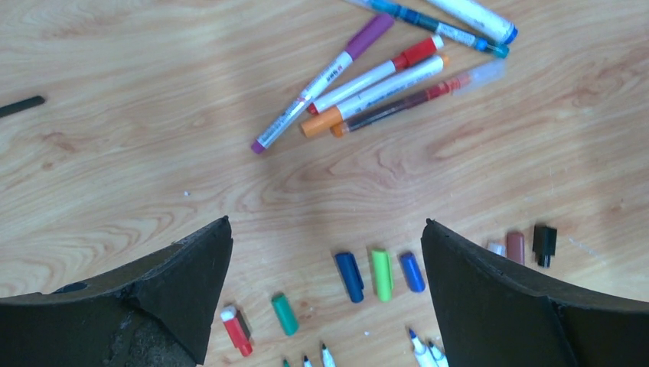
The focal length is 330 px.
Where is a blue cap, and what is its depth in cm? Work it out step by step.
Pixel: (345, 260)
Endpoints: (342, 252), (360, 301)
Size in the image = √((360 − 342)² + (301 − 252)²) = 52 px
Actual size ≈ 4.2 cm
Distance = focal length × actual size ÷ size in the image = 330 × 4.2 ÷ 52 = 26.7 cm
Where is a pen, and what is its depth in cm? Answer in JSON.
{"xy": [382, 22], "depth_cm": 24.2}
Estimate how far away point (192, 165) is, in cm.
25.2
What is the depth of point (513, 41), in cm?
26.1
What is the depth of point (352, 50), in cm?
24.3
